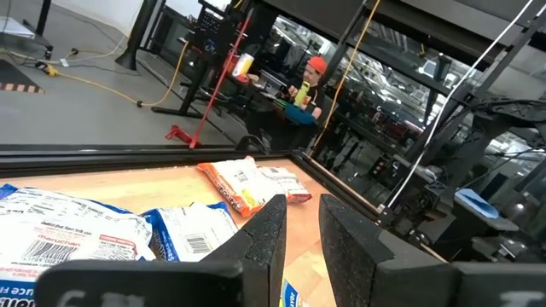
- Is the spot at column 124, row 105 more remote from the camera than the spot at column 37, row 159? Return a boolean.
- true
- Where along the depth axis is the spot at column 415, row 88, counting from the camera?
- 10.5 feet
- Guess how far the spot at column 66, row 55 is from the lens.
- 8.0 feet
